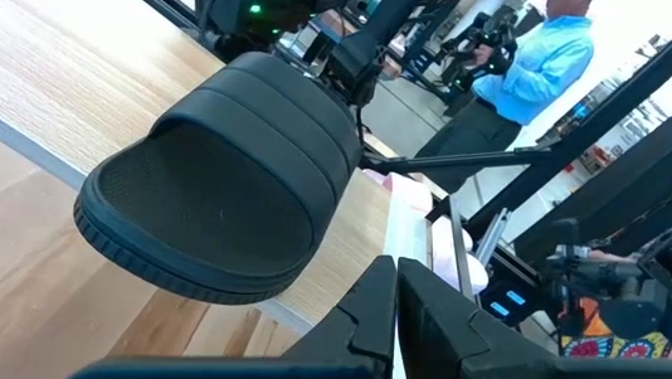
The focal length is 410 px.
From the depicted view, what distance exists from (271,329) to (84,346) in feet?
0.485

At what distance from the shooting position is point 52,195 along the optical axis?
0.347 meters

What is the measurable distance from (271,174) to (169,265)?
0.195 ft

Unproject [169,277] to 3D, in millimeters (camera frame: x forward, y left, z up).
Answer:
(147, 59, -31)

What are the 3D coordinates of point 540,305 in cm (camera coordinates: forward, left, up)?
(80.4, -42.4, -24.0)

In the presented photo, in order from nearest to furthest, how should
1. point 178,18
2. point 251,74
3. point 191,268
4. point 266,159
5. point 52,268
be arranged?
1. point 191,268
2. point 266,159
3. point 251,74
4. point 52,268
5. point 178,18

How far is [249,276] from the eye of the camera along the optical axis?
165 millimetres

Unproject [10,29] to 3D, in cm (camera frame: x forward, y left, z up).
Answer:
(23.3, 17.3, 8.5)

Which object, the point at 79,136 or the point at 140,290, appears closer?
the point at 79,136

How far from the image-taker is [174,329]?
323 mm

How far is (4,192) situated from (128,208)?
24.9cm

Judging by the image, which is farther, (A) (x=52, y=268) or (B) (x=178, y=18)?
(B) (x=178, y=18)

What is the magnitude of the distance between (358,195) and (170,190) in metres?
0.192

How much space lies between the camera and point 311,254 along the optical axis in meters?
0.193

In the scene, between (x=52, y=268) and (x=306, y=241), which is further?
(x=52, y=268)

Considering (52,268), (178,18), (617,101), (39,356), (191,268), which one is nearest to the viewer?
(191,268)

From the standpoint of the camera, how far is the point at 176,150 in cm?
18.8

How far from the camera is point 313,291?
0.748 feet

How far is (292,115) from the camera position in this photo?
211mm

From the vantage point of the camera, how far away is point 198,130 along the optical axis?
0.615 feet

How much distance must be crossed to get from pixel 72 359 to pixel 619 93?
75.2 centimetres

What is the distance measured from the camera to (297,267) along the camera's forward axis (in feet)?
0.602

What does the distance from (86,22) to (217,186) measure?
182mm
